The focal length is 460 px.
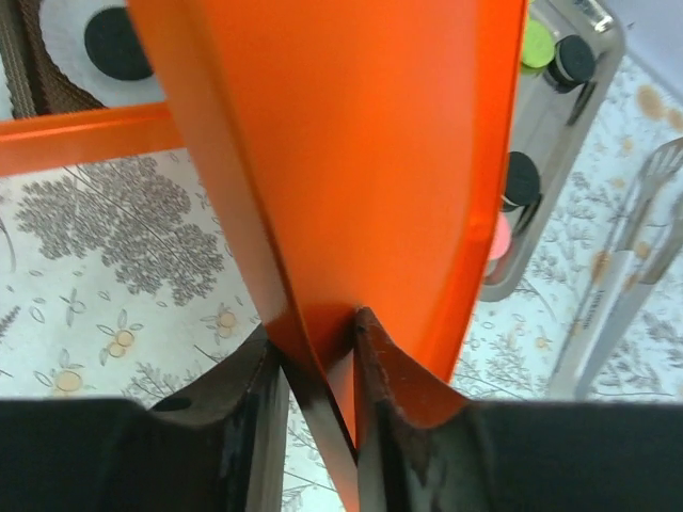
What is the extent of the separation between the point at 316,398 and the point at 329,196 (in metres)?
0.05

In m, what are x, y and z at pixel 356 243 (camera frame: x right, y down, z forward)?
(0.005, -0.004, 0.145)

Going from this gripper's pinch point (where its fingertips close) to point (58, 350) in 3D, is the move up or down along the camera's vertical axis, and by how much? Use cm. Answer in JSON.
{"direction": "down", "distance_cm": 3.3}

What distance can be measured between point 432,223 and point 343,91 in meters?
0.10

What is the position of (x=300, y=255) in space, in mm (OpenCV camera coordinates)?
(-10, 0, 116)

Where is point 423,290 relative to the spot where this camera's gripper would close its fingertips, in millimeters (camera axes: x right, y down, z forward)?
(44, -4, 64)

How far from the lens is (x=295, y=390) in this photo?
0.400 feet

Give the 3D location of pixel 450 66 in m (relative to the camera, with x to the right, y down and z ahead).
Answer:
(0.048, -0.083, 0.204)

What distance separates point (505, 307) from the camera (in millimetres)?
374

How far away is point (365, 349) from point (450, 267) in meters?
0.15

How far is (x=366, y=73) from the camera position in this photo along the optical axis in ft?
0.46

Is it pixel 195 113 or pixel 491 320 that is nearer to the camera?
pixel 195 113

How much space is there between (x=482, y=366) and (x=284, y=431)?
267 millimetres

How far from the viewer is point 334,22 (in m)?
0.12

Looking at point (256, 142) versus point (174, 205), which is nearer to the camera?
point (256, 142)

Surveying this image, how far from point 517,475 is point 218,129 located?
0.217ft

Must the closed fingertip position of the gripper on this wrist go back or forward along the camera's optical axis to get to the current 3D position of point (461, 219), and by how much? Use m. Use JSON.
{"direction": "forward", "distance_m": 0.106}

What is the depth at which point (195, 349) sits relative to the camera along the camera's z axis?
0.917 feet

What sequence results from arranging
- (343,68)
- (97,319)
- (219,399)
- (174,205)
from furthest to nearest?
(174,205), (97,319), (343,68), (219,399)

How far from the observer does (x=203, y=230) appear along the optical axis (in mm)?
293

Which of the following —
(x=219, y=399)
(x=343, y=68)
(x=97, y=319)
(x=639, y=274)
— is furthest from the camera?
(x=639, y=274)

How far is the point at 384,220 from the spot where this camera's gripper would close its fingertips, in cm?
4.2

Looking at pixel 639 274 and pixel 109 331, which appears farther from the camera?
pixel 639 274

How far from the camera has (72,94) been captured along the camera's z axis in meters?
0.27

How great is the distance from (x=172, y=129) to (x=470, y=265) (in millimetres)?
191

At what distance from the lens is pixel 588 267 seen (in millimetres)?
417

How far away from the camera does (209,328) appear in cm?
28.5
